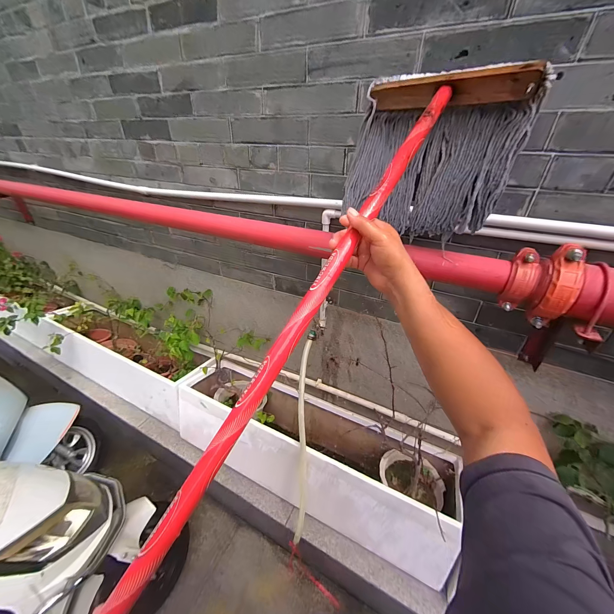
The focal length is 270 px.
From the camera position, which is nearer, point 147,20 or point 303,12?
point 303,12

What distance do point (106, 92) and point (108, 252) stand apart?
858 millimetres

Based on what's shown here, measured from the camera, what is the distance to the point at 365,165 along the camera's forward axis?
2.023ft

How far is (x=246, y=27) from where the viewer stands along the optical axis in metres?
0.71

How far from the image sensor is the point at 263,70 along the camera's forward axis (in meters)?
0.74

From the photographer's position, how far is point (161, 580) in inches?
42.29

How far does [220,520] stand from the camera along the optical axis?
4.196 ft

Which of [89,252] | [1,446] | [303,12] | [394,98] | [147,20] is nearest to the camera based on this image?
[394,98]

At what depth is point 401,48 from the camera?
23.71 inches

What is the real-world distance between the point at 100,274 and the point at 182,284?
80.1cm

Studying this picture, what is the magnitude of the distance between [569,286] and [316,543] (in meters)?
1.15

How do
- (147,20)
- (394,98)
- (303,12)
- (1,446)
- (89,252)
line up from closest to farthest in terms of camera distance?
(394,98), (303,12), (147,20), (1,446), (89,252)

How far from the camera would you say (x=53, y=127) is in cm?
124.9

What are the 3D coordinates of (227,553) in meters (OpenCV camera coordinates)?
(-0.353, 1.100, 1.214)

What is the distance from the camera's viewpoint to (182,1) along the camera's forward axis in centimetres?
75.6

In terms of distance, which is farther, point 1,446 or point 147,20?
point 1,446

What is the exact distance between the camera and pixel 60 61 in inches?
41.55

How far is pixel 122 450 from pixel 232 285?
1.28m

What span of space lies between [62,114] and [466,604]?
187.8cm

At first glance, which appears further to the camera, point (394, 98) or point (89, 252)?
point (89, 252)

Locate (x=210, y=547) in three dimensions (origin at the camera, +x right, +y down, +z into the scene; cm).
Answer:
(-43.2, 108.0, 121.9)

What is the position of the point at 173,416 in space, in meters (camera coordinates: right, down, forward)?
(-0.641, 0.528, 1.310)

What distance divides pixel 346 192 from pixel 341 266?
0.35 m
